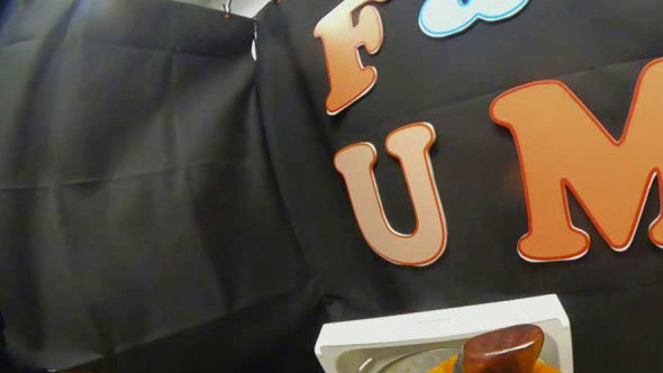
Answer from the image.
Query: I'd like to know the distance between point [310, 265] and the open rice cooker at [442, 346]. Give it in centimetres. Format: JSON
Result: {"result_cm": 72.5}
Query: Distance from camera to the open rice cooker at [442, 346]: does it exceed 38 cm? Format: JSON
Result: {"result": false}
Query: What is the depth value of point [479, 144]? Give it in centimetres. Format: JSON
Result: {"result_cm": 54.9}
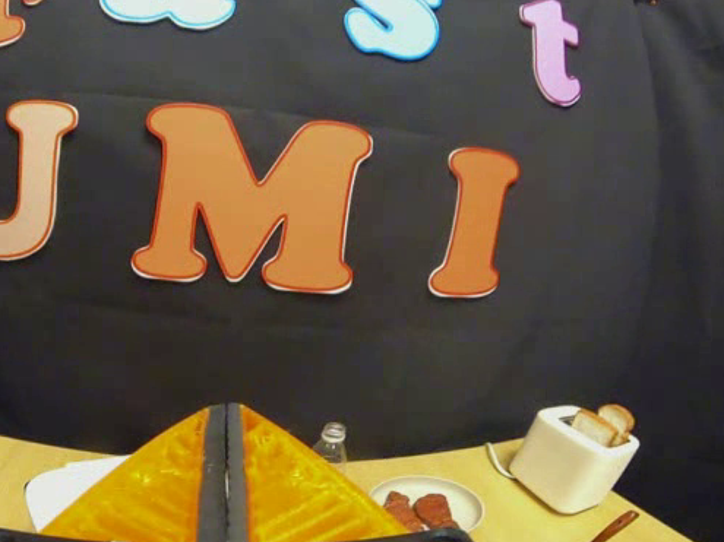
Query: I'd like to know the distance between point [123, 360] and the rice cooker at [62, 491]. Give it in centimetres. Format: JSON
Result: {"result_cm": 37.3}
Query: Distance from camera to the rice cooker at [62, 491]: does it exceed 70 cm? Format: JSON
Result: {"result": false}
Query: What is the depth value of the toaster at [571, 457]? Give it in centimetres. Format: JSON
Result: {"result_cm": 58.4}
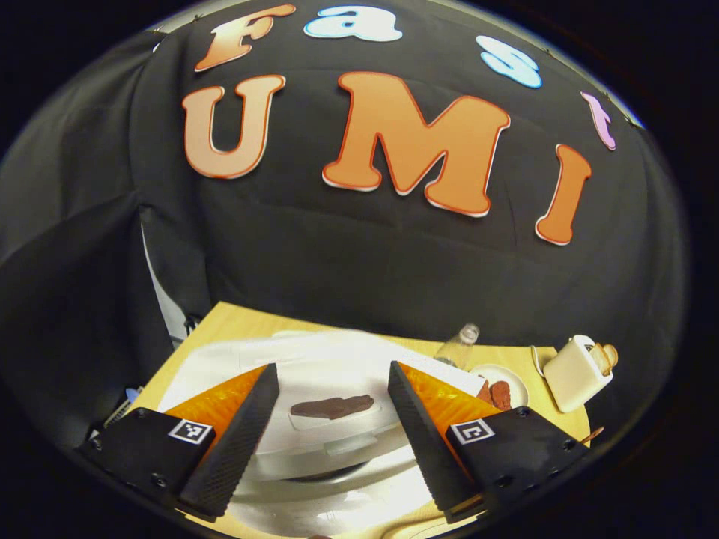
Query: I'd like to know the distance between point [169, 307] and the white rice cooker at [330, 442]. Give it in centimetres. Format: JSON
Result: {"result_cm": 101.5}
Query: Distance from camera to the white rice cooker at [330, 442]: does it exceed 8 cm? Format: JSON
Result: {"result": true}
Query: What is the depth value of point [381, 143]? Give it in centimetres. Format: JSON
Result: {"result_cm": 40.8}
